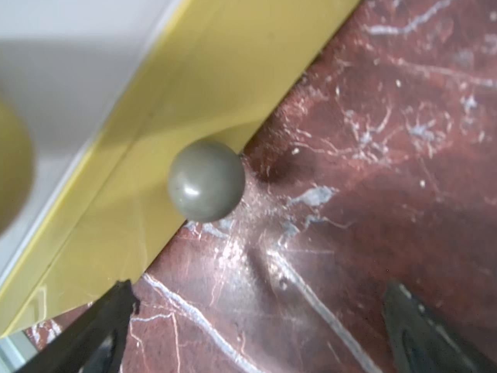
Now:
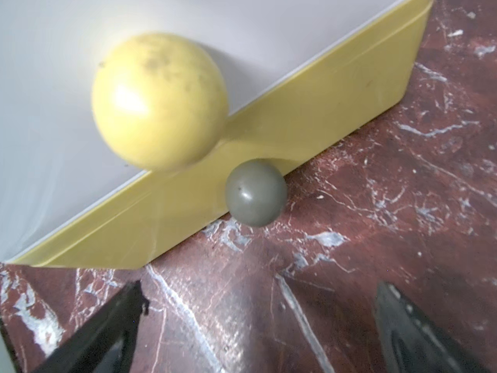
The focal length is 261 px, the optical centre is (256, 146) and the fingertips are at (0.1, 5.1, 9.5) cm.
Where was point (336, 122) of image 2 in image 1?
[283, 57]
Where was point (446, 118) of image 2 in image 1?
out of view
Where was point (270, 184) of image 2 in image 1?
[217, 167]
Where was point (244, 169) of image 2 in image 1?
[181, 160]
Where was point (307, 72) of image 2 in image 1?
[191, 9]
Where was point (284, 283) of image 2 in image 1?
[279, 257]
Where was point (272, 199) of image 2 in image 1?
[225, 184]
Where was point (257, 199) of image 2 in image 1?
[205, 191]
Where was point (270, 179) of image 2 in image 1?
[216, 161]
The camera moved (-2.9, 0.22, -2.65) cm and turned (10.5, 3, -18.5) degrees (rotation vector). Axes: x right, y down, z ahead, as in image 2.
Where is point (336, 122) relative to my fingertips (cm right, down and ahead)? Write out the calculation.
In image 1: (283, 57)
Lens distortion: small
With the camera's turn undone = (283, 57) rotated by (-10.5, -3, 18.5) degrees = (287, 118)
Disparity in x = 287 - 336 = -49 px
Pixels from centre = 287 - 256 = 31 px
Depth = (focal length * move right - pixels from centre * move ahead) / disparity = (261 * (-2.9) - 31 * (-2.65)) / (-49) = (-756.9 - (-82.15)) / (-49) = -674.75 / (-49) = 13.8 cm
Right of the camera = (x - centre x) * depth / focal length = (336 - 256) * 13.8 / 261 = 4.2 cm
Down from the camera = (y - centre y) * depth / focal length = (122 - 146) * 13.8 / 261 = -1.3 cm
From the fingertips = (right, down, depth) - fingertips = (4.2, -1.3, 13.8) - (0.1, 5.1, 9.5) = (4.1, -6.4, 4.3) cm
Would the fingertips close on that exact spot? no
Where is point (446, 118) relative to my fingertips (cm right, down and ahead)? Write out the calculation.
In image 1: out of view, so can't triangulate
Depth by eye ≈ 14.2 cm
Right of the camera = (x - centre x) * depth / focal length = (446 - 256) * 14.2 / 261 = 10.3 cm
Down from the camera = (y - centre y) * depth / focal length = (118 - 146) * 14.2 / 261 = -1.5 cm
From the fingertips = (right, down, depth) - fingertips = (10.3, -1.5, 14.2) - (0.1, 5.1, 9.5) = (10.2, -6.6, 4.7) cm
Would the fingertips close on that exact spot? no
